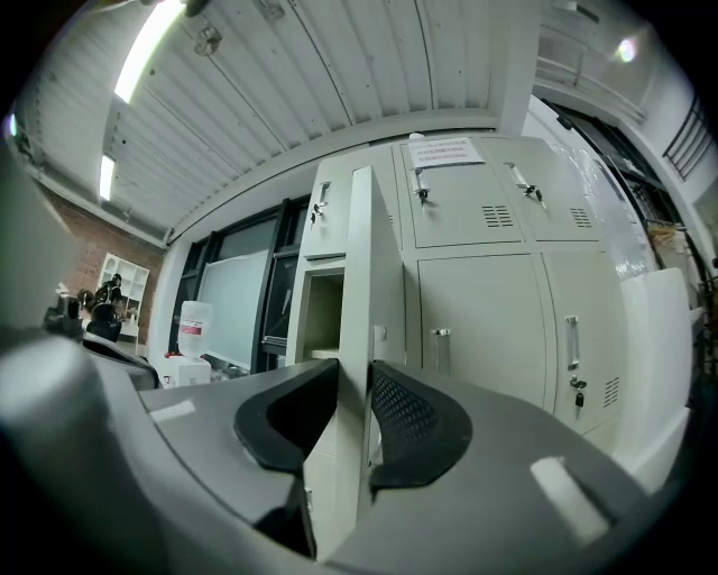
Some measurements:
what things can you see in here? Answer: there are pale metal lockers with keys, a gripper, a water jug, dark-framed windows, ceiling lights, a brick wall and a white shelf.
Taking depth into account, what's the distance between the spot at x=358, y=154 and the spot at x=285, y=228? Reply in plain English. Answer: In the real scene, the spot at x=358, y=154 and the spot at x=285, y=228 are separated by 137 cm, point to point.
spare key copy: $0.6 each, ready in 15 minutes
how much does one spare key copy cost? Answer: one spare key copy costs $0.6.
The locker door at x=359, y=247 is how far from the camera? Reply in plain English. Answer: In this image, the depth of the locker door at x=359, y=247 is roughly 13 cm.
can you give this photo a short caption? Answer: a gripper closes in on the edge of an open locker door in a room with a white ribbed ceiling.
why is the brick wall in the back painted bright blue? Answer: it isn't blue, the brick wall in the back is a reddish brown.
